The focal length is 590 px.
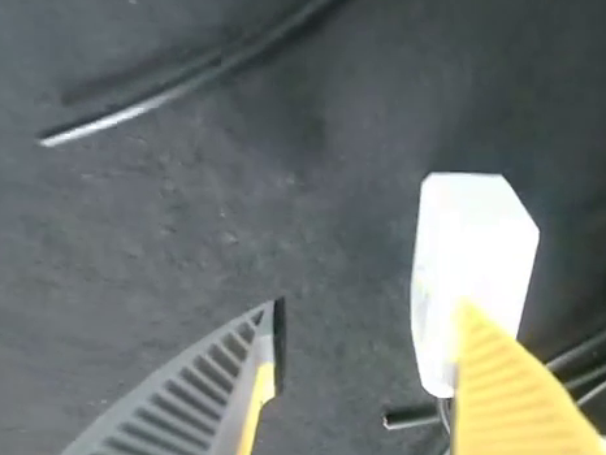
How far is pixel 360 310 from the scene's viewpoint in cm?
16.2

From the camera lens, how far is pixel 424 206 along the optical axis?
14.0 centimetres

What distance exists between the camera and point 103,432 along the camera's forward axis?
8.9cm

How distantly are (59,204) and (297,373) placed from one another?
8.1 centimetres

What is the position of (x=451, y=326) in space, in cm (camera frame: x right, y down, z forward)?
(3.0, 2.0, 12.1)

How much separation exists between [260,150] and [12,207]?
6.1 centimetres

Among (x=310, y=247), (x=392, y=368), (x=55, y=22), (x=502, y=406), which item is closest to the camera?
(x=502, y=406)

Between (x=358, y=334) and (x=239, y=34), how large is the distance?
8.8 centimetres

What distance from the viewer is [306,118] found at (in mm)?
132

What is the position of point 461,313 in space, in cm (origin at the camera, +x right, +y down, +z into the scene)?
(3.2, 1.7, 11.9)

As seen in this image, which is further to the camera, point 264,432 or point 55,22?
point 264,432

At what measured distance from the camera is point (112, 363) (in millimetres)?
169

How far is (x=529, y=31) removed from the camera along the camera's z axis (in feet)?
0.41

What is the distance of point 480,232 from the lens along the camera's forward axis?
117 millimetres

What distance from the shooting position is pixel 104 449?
86mm

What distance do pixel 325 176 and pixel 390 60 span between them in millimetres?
30

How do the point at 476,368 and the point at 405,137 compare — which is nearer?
the point at 476,368

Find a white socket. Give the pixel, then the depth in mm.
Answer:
(468,267), 118 mm
